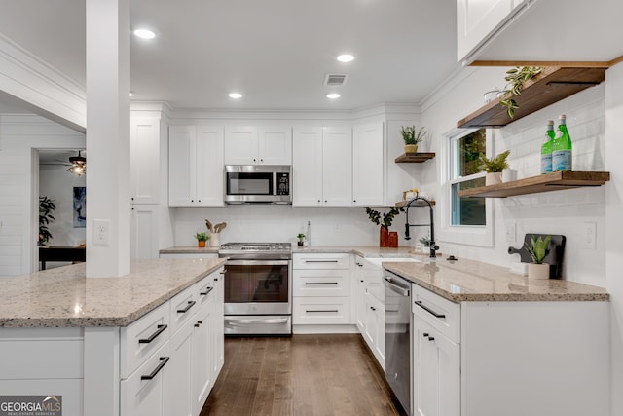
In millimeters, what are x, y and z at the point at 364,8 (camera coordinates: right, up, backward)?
(323, 1214, -2484)

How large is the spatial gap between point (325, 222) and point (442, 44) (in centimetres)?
264

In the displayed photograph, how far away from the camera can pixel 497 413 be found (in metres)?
1.66

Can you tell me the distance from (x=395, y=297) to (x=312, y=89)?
2.30 m

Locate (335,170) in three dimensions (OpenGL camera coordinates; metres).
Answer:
(0.28, 0.44, -4.78)

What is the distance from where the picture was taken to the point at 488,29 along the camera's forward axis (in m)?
1.35

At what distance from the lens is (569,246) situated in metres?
2.10

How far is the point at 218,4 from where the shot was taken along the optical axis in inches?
96.4

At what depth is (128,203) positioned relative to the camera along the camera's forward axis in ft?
7.32

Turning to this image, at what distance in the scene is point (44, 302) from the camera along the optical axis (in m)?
1.49

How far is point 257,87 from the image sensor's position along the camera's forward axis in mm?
3967

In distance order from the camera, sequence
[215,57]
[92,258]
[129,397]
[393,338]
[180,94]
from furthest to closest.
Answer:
[180,94] → [215,57] → [393,338] → [92,258] → [129,397]

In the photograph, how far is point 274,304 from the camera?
434 centimetres

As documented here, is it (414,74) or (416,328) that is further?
(414,74)

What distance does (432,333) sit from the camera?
2.01 metres

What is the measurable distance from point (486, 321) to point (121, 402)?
1.38 metres

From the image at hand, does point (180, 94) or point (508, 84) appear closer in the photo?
point (508, 84)

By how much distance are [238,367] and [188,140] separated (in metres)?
2.62

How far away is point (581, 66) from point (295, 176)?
10.9 feet

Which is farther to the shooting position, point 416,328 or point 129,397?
point 416,328

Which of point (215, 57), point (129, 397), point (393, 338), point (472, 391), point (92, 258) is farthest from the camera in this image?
point (215, 57)

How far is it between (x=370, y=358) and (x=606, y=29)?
304 centimetres

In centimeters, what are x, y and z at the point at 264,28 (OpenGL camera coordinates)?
(-32, 121, -276)
